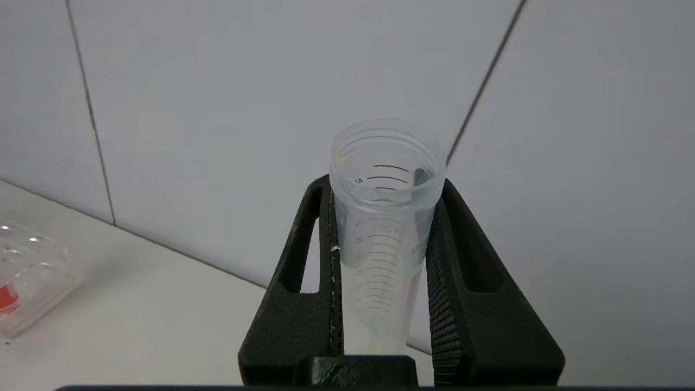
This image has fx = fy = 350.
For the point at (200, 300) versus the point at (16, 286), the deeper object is the point at (200, 300).
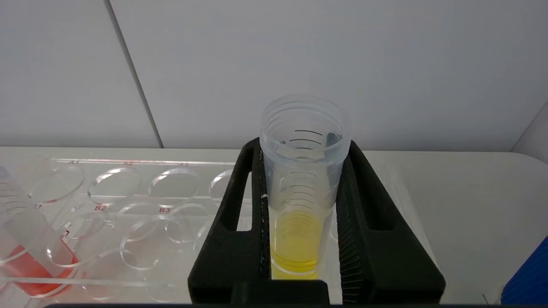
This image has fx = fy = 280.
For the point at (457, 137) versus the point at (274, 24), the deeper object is the point at (457, 137).
